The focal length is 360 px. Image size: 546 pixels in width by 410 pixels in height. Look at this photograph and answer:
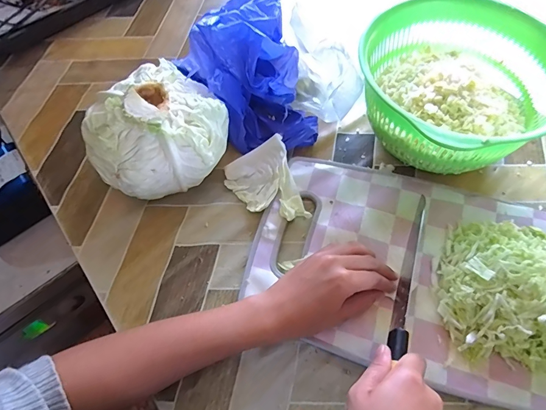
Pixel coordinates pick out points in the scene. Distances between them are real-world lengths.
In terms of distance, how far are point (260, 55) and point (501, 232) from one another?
1.086 ft

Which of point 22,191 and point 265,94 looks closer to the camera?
point 265,94

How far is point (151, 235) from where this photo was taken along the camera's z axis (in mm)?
422

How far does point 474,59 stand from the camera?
46.2 cm

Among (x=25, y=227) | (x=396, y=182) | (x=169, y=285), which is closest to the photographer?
(x=169, y=285)

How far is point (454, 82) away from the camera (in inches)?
15.24

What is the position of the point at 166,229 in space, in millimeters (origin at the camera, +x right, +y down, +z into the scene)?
(-127, 29, 425)

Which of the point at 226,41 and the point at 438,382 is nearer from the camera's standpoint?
the point at 438,382

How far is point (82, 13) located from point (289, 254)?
21.50 inches

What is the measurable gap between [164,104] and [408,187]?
29.5 cm

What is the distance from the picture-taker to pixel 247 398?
0.342m

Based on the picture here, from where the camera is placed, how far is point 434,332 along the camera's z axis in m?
0.355

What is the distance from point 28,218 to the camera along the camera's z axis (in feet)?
2.026

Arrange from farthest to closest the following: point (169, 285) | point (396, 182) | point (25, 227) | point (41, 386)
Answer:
1. point (25, 227)
2. point (396, 182)
3. point (169, 285)
4. point (41, 386)

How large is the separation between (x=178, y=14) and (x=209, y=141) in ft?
1.130

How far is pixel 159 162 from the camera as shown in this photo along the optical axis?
1.251ft

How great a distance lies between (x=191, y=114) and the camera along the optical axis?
15.50 inches

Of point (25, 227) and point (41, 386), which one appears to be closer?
point (41, 386)

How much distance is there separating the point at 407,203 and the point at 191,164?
0.826 ft

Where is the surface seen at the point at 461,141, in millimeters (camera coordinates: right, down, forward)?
(171, -58, 325)

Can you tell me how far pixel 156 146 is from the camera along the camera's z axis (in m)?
0.377

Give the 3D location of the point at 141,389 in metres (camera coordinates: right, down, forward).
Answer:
(-0.112, 0.157, 0.305)

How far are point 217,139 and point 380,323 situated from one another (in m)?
0.266
